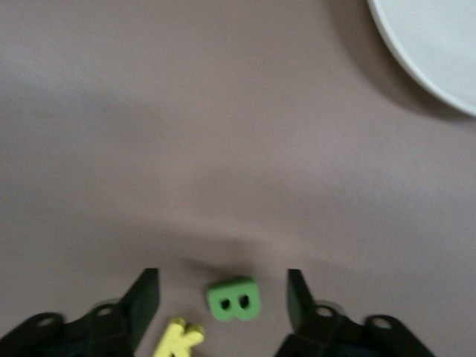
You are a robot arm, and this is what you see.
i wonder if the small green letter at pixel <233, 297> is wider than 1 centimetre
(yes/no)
Yes

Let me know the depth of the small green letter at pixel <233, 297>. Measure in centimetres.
17.7

